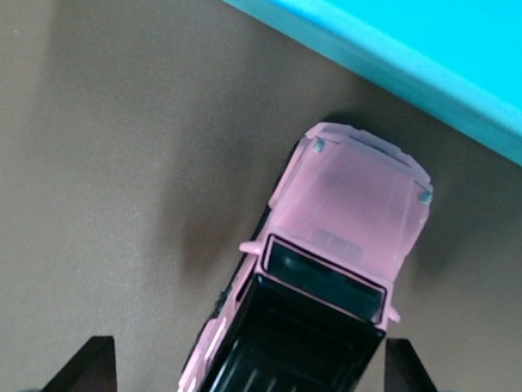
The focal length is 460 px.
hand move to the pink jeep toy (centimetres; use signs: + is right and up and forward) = (1.2, 1.7, -3.0)
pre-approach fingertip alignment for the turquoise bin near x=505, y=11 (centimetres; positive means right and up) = (8.9, 11.8)
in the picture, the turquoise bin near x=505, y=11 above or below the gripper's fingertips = above
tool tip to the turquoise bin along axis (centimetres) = 1.0
